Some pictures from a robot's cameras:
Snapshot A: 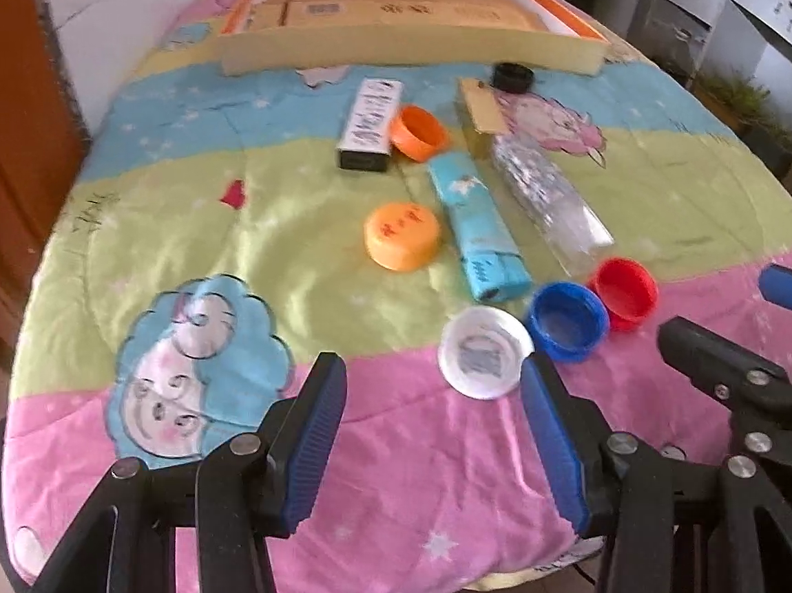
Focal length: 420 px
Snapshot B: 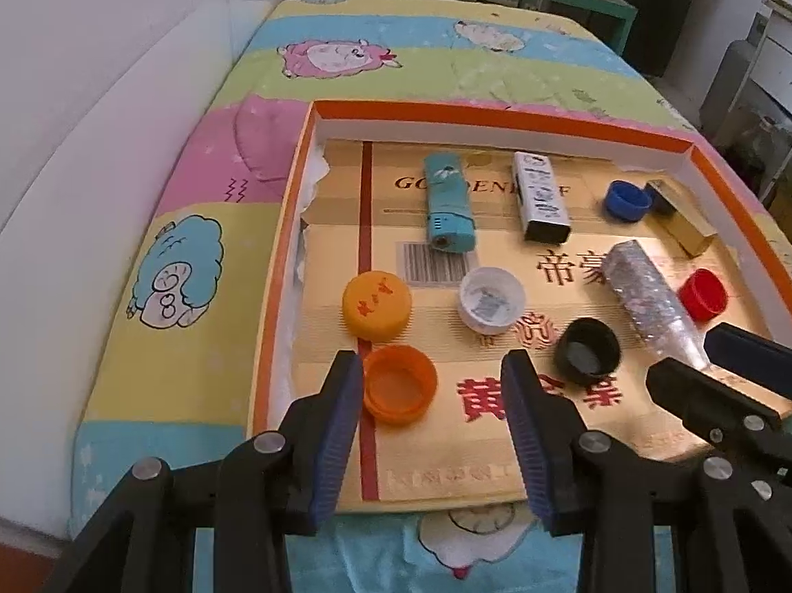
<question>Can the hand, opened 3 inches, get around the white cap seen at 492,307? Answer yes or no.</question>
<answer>yes</answer>
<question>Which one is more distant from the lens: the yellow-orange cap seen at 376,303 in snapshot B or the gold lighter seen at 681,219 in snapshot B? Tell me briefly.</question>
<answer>I think the gold lighter.</answer>
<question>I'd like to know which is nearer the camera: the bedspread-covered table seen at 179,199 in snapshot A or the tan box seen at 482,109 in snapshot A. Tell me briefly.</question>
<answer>The bedspread-covered table is in front.</answer>
